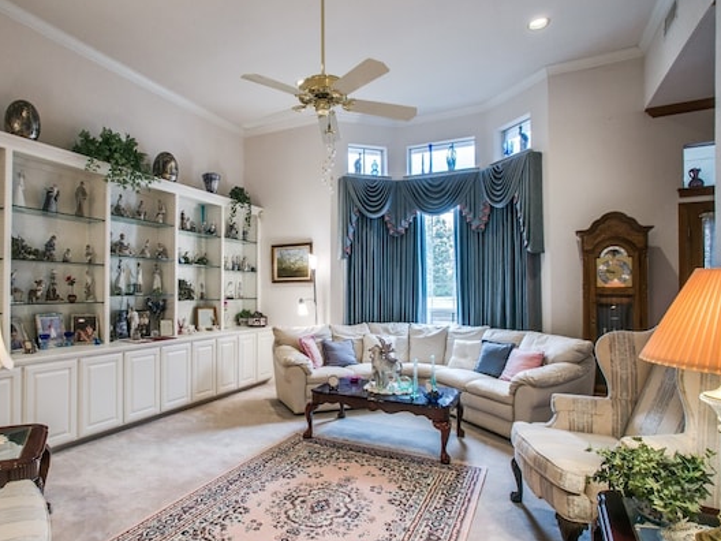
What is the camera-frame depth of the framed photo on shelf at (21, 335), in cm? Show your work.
Opposite edges: (16, 318), (17, 351)
Actual span parallel to the image plane ~ 27.2 cm
Span in the image = sqrt((17 - 16)**2 + (351 - 318)**2) = 33 px
Focal length ~ 430 px
Distance from the camera = focal length * actual span / span in the image = 430 * 27.2 / 33 = 354.4 cm
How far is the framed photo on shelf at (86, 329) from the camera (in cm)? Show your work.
Opposite edges: (87, 314), (87, 343)
Actual span parallel to the image plane ~ 27.5 cm
Span in the image = 343 - 314 = 29 px
Distance from the camera = focal length * actual span / span in the image = 430 * 27.5 / 29 = 407.8 cm
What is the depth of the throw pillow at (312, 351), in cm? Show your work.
Opposite edges: (303, 336), (320, 367)
Actual span parallel to the image plane ~ 39.9 cm
Span in the image = sqrt((320 - 303)**2 + (367 - 336)**2) = 35 px
Distance from the camera = focal length * actual span / span in the image = 430 * 39.9 / 35 = 490.2 cm
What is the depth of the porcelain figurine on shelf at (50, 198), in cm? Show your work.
Opposite edges: (53, 184), (48, 212)
Actual span parallel to the image plane ~ 25.0 cm
Span in the image = sqrt((53 - 48)**2 + (212 - 184)**2) = 28 px
Distance from the camera = focal length * actual span / span in the image = 430 * 25.0 / 28 = 383.9 cm
